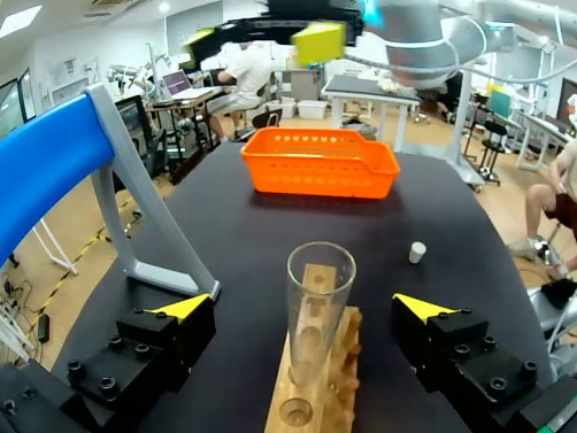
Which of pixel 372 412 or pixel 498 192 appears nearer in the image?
pixel 372 412

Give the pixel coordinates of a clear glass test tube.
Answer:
(317, 307)

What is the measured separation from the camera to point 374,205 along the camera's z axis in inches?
17.17

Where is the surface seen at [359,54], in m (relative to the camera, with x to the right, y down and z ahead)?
(1.400, -3.286, 4.005)

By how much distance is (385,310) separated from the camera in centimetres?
26.7

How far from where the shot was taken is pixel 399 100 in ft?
4.596

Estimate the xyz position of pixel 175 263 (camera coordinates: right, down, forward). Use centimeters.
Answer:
(-17.4, 7.3, 34.2)

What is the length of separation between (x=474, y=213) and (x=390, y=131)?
119.36 inches

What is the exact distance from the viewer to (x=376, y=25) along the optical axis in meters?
0.270

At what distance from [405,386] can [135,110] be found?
148.4cm

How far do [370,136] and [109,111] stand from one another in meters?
2.225

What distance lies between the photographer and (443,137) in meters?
2.958

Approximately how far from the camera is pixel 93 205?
1.954 m

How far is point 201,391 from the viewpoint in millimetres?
197

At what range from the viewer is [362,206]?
435mm

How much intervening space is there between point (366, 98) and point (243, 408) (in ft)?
5.612

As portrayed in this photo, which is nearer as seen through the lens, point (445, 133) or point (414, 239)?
point (414, 239)

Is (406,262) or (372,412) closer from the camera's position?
(372,412)
